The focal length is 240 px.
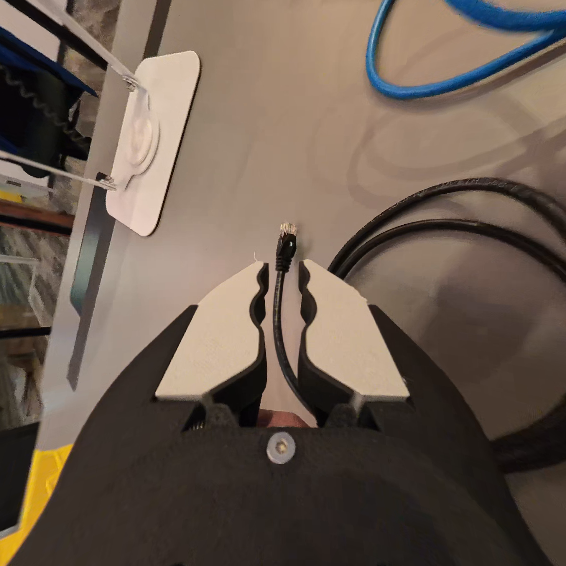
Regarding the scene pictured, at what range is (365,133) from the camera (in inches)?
6.49

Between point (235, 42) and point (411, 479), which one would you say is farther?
point (235, 42)

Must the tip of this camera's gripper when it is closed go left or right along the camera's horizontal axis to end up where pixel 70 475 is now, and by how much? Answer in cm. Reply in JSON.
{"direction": "left", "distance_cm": 4.4}

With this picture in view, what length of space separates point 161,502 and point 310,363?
0.044 m

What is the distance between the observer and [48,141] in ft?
3.946

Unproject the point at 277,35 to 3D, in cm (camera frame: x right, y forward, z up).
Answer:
(-0.5, 21.3, 22.2)

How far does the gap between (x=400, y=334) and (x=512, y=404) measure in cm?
9.2

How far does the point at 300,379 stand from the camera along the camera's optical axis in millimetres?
75

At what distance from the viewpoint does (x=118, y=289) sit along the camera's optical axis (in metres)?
0.357

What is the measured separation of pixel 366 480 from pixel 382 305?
0.395 feet

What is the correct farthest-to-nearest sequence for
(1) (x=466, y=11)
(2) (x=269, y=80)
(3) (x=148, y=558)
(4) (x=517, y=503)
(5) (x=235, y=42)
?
1. (5) (x=235, y=42)
2. (2) (x=269, y=80)
3. (4) (x=517, y=503)
4. (1) (x=466, y=11)
5. (3) (x=148, y=558)

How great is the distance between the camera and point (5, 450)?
768mm

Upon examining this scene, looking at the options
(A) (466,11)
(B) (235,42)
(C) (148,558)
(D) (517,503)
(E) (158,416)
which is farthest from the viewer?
(B) (235,42)

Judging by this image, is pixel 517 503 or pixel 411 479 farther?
pixel 517 503

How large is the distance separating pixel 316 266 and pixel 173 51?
14.96 inches

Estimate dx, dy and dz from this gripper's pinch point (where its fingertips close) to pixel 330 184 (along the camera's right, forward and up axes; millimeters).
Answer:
(35, 35, 63)

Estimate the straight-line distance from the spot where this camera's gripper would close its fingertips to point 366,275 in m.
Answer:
0.058

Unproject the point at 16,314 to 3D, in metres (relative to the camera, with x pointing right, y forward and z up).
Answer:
(-3.395, 3.024, -0.396)

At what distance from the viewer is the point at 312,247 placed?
0.598ft

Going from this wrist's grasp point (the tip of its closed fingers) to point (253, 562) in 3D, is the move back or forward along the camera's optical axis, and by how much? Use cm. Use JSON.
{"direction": "back", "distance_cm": 10.7}

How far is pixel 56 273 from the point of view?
270.7cm

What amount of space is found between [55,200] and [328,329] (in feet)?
13.223

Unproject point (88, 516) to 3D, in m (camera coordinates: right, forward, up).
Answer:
(-0.033, 0.040, -0.040)

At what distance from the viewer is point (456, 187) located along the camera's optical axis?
13.1cm

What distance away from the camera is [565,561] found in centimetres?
10.5

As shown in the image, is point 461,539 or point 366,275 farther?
point 366,275

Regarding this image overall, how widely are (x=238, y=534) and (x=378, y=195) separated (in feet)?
0.560
